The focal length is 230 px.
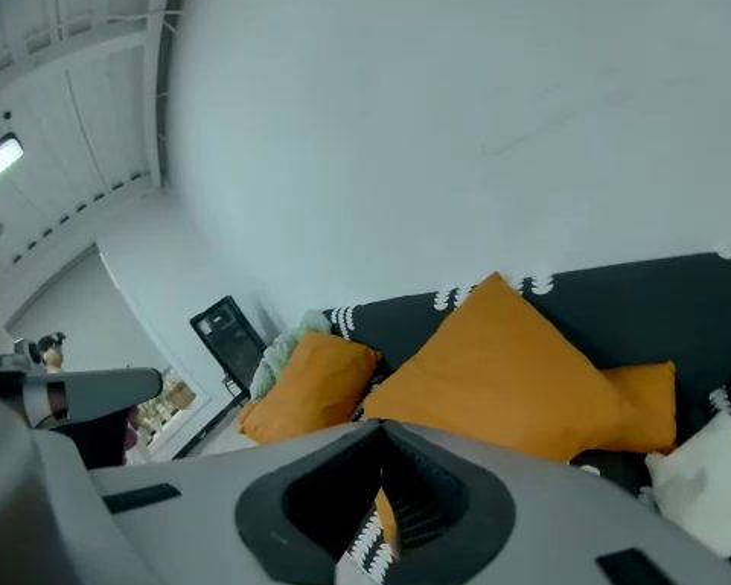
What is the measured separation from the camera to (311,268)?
1.108 meters

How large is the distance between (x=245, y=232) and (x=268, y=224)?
0.379 meters

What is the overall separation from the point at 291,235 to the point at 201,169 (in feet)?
3.778

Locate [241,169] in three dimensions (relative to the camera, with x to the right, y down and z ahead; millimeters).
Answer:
(-650, -641, 1065)

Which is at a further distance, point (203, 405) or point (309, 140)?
point (203, 405)

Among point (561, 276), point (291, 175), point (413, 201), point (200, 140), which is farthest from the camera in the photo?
point (200, 140)

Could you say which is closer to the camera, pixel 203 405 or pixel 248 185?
pixel 248 185

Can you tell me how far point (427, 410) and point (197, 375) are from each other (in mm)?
2834

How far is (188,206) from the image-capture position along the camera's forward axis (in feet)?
7.359

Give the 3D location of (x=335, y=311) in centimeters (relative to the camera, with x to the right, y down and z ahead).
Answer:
(-14.4, 9.2, 110.6)

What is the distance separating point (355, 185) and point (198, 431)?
3110 mm

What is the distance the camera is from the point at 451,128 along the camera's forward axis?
1.381ft

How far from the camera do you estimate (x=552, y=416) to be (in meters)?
0.240

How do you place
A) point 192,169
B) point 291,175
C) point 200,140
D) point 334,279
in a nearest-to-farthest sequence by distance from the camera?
point 291,175
point 334,279
point 200,140
point 192,169

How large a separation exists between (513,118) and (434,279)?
17.89 inches

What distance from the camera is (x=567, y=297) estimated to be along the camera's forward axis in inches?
14.80

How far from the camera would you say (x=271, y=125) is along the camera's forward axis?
2.499ft

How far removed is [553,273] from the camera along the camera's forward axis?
16.66 inches

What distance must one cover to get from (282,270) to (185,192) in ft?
6.251

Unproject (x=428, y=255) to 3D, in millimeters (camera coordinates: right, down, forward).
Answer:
(179, -108, 637)

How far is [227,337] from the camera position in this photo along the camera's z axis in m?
1.709

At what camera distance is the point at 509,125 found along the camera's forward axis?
0.345 metres

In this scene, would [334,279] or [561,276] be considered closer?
[561,276]
